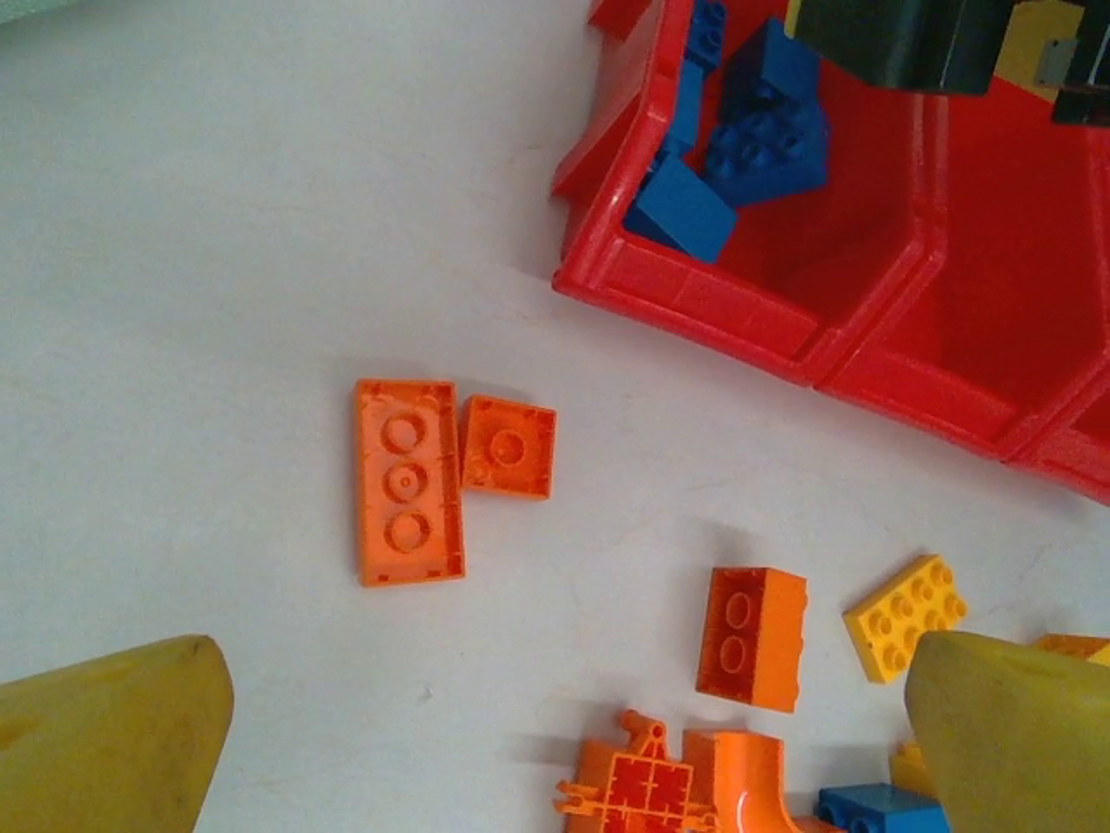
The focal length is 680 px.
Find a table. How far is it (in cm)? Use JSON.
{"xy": [210, 261], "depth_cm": 21.3}
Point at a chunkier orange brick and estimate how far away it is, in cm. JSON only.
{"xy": [750, 637], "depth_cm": 24.3}
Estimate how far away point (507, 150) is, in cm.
27.0
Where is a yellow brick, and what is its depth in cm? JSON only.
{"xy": [902, 615], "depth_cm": 29.5}
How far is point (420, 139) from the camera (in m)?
0.254
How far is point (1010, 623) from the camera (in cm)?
34.4
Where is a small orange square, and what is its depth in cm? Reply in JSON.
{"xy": [507, 445], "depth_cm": 23.8}
